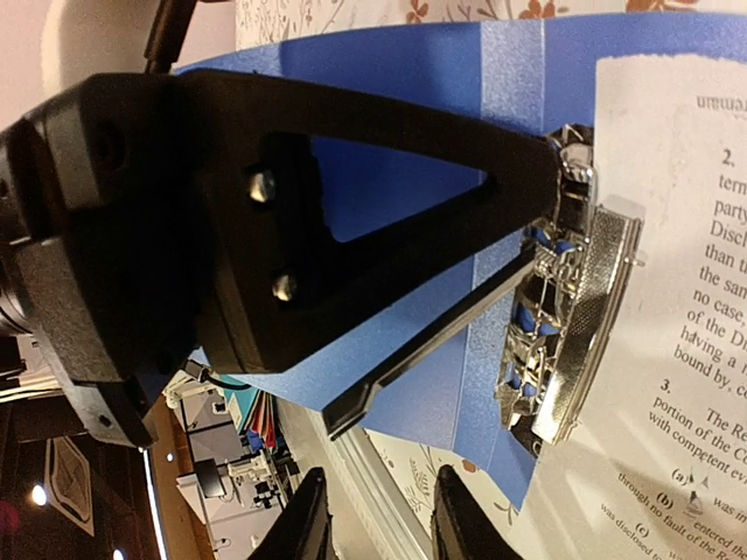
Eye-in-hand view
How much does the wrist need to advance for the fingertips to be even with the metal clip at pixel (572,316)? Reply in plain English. About 0.013 meters.
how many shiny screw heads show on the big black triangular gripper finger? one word two
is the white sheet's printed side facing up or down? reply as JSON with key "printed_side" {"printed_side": "up"}
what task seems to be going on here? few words working the clip on a blue clipboard
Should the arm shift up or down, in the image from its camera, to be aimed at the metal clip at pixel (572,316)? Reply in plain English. Should be up.
